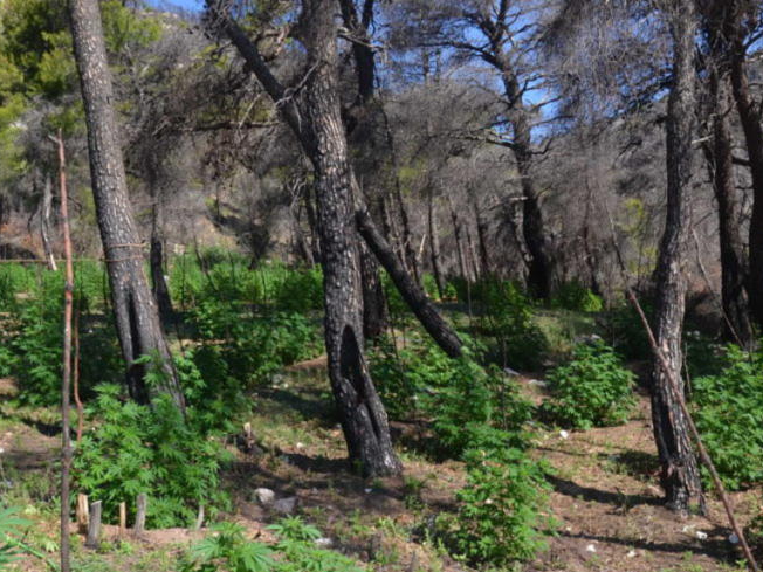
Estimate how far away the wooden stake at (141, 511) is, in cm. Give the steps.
Edges: (142, 492), (138, 535)
Real size ≈ 32.3 cm
Size in the image = sqrt((142 - 138)^2 + (535 - 492)^2) = 43 px
Focal length ≈ 810 px
Distance from the camera = focal length * real size / size in the image = 810 * 32.3 / 43 = 608.4 cm
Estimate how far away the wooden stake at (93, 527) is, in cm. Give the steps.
Edges: (97, 500), (92, 548)
Real size ≈ 34.6 cm
Size in the image = sqrt((97 - 92)^2 + (548 - 500)^2) = 48 px
Distance from the camera = focal length * real size / size in the image = 810 * 34.6 / 48 = 583.9 cm
